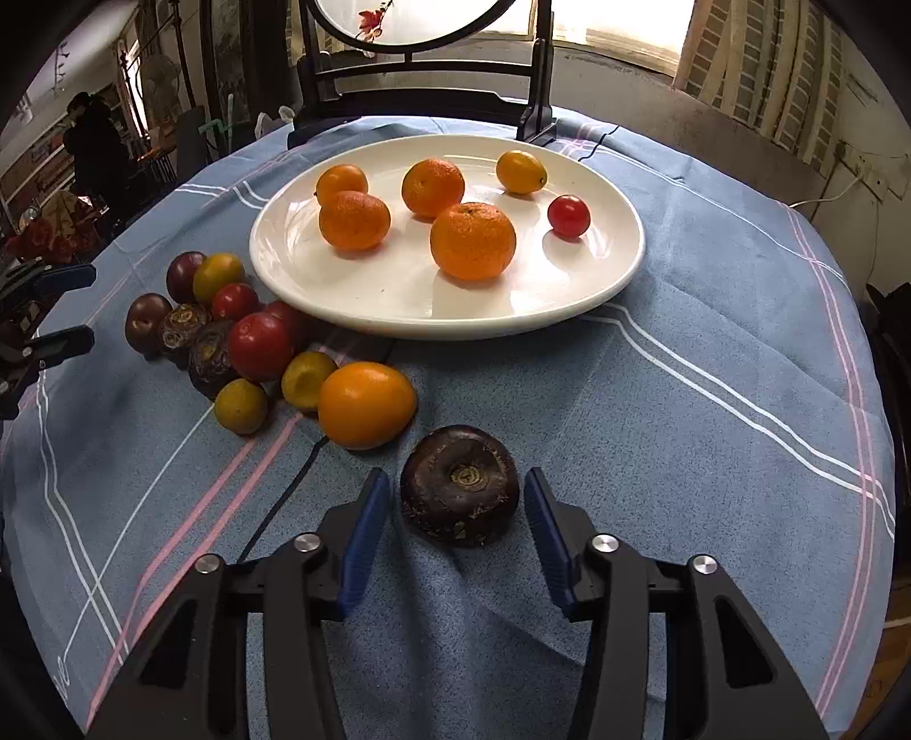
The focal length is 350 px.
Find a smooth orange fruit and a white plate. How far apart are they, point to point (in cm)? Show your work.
Smooth orange fruit: pixel (365, 404), depth ~ 12.3 cm
White plate: pixel (393, 291), depth ~ 18.4 cm
Offset in the image plane ~ 5.8 cm
Depth offset = 18.4 - 12.3 = 6.1 cm
Straight-line distance = sqrt(offset in the image plane**2 + depth offset**2) = sqrt(5.8**2 + 6.1**2) = 8.4 cm
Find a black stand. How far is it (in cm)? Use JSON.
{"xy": [327, 109], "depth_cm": 38.3}
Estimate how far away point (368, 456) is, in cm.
14.1
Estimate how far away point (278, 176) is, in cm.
30.3
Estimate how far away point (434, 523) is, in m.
0.110
